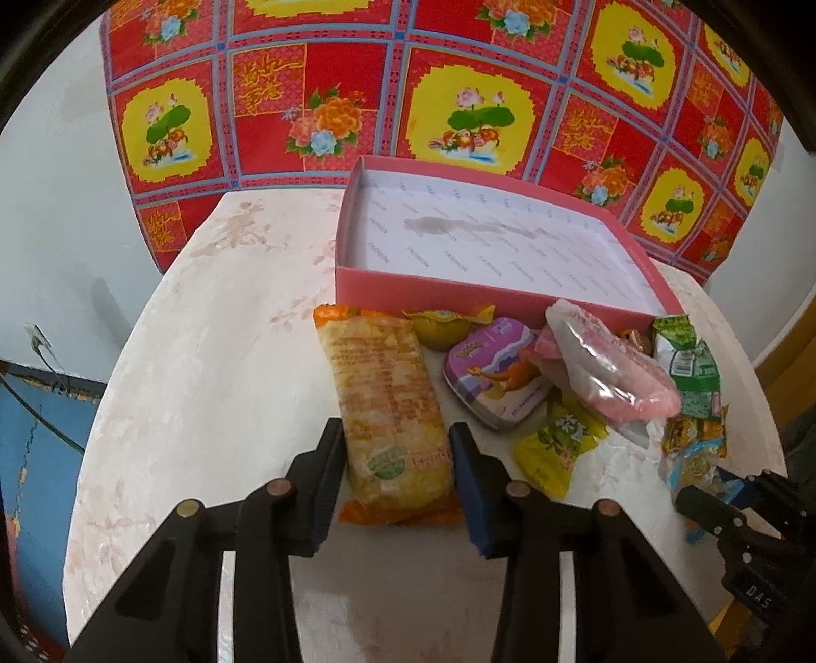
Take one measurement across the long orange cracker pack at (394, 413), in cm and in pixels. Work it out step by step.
Physical span: about 3.7 cm
Endpoints: (342, 420), (440, 407)
Apparent span = sqrt((440 - 342)^2 + (420 - 407)^2) = 99 px
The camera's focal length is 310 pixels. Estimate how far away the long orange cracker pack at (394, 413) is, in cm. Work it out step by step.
Distance from the camera = focal length * physical span / apparent span = 310 * 3.7 / 99 = 11.6 cm
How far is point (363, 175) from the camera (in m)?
0.255
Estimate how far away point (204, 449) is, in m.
0.112
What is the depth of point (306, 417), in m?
0.131
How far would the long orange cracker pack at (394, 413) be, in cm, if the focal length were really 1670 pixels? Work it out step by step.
Distance from the camera = focal length * physical span / apparent span = 1670 * 3.7 / 99 = 62.4 cm
